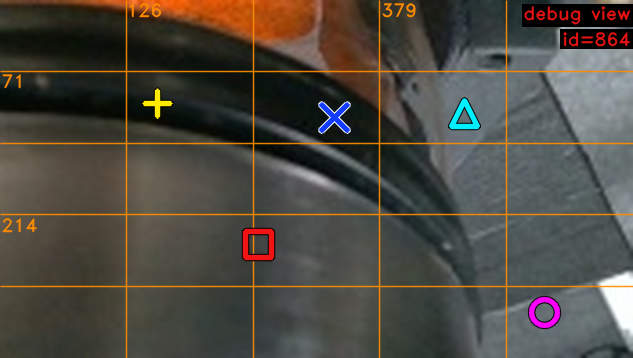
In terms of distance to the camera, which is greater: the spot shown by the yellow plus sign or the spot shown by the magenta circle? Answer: the spot shown by the magenta circle
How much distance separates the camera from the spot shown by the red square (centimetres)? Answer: 4.6 cm
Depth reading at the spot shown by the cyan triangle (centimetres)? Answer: 9.0 cm
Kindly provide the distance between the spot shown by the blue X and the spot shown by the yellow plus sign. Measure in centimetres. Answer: 1.3 cm
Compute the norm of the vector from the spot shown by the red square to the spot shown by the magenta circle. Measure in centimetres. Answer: 186.6 cm
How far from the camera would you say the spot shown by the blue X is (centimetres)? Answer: 5.4 cm
